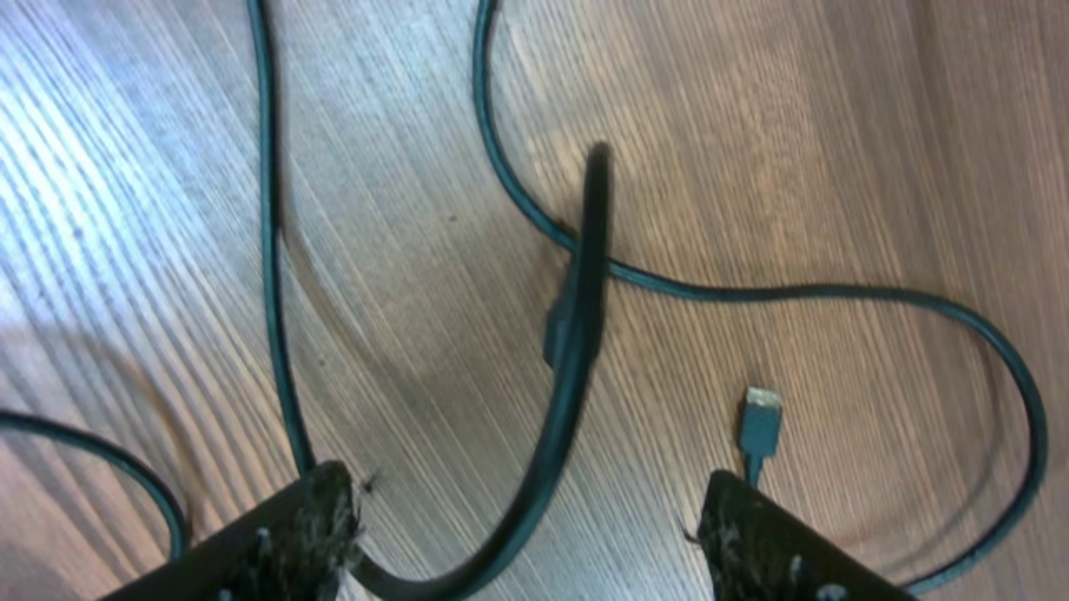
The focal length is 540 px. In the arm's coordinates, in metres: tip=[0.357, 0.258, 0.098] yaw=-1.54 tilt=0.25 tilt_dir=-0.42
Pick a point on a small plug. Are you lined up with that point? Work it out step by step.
Small plug: pixel (760, 416)
Spot straight below the gripper: (500, 324)
Gap right in the picture ≈ 0.104 m
Gap up in the picture ≈ -0.039 m
Picture right, in the arm's axes = (cos(yaw), sin(yaw)) = (cos(-1.54), sin(-1.54)) = (0.031, -1.000)
Picture up, in the arm's axes = (-sin(yaw), cos(yaw)) = (1.000, 0.031)
Move = gap right * picture right + gap up * picture up = 0.104 * (0.031, -1.000) + (-0.039) * (1.000, 0.031) = (-0.036, -0.105) m
Goal = tip + move = (0.357, 0.258) + (-0.036, -0.105) = (0.321, 0.153) m
Length of the move = sqrt((-0.036)^2 + (-0.105)^2) = 0.111 m
Lined up (within 0.02 m)? 0.111 >= 0.02, so no
